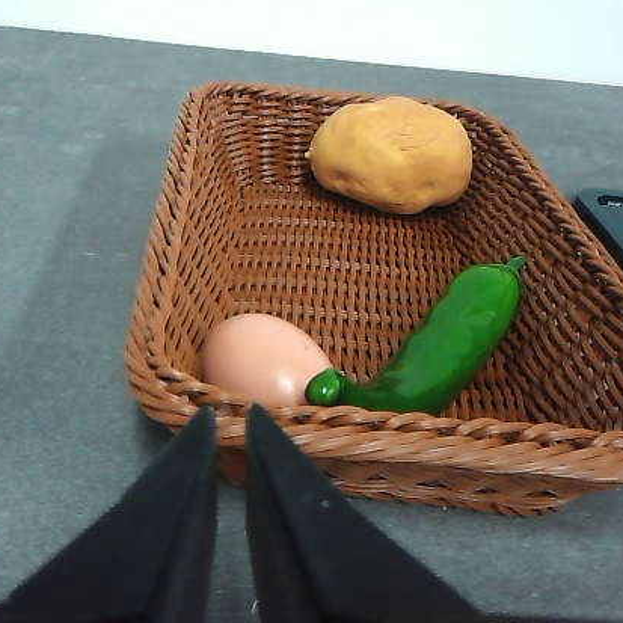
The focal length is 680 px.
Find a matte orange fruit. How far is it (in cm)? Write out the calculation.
Location: (389, 153)
Opposite edges: (321, 125), (467, 182)
Size in the image = sqrt((467 - 321)^2 + (182 - 125)^2) = 157 px
Real size ≈ 9.1 cm
Distance from the camera = focal length * real size / size in the image = 680 * 9.1 / 157 = 39.4 cm
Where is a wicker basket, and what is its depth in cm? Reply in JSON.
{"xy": [192, 222], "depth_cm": 30.6}
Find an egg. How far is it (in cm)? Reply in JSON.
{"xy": [264, 359], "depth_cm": 24.4}
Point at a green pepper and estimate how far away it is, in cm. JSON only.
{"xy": [439, 343], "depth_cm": 27.9}
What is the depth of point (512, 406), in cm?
29.0
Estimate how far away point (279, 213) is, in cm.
41.1
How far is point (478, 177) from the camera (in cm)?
40.7
